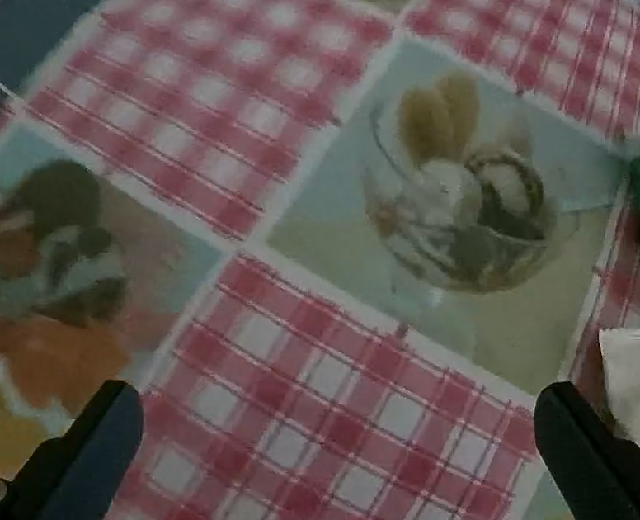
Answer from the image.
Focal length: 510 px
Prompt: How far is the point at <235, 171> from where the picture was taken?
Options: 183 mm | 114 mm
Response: 183 mm

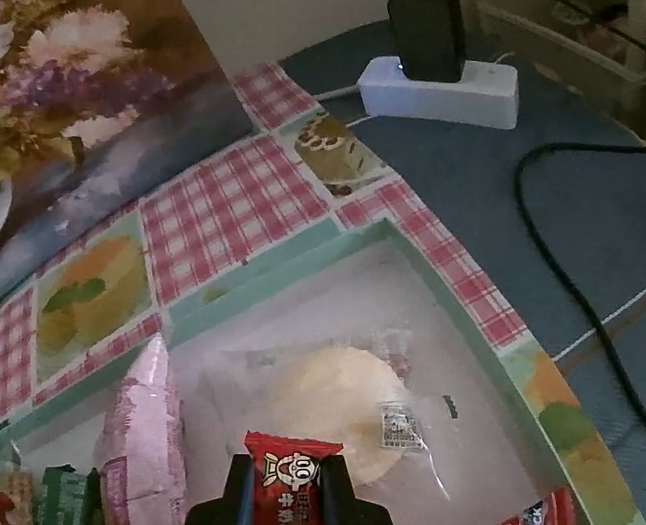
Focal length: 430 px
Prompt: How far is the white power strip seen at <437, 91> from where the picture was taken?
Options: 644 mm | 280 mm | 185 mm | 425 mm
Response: 280 mm

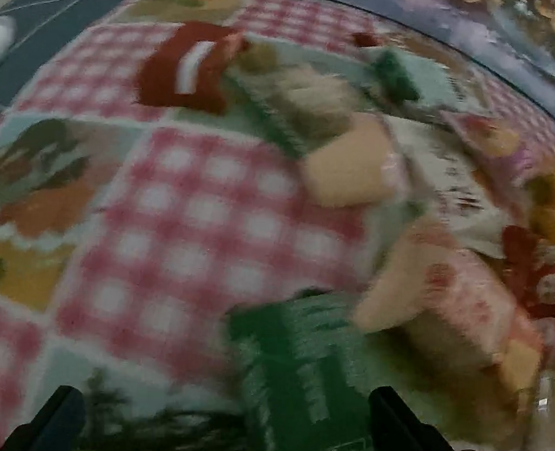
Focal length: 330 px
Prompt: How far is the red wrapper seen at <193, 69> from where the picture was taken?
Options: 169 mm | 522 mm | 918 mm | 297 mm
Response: 169 mm

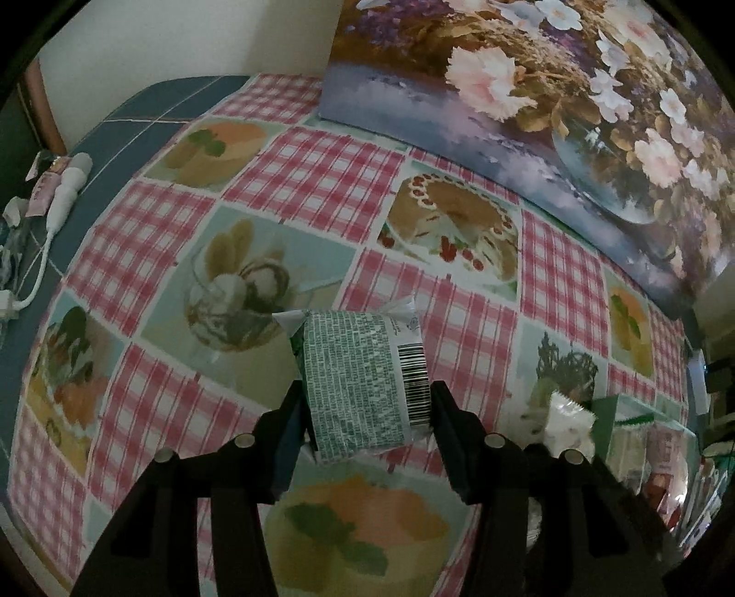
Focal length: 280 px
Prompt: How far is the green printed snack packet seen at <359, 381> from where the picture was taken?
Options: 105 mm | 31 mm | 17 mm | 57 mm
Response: 105 mm

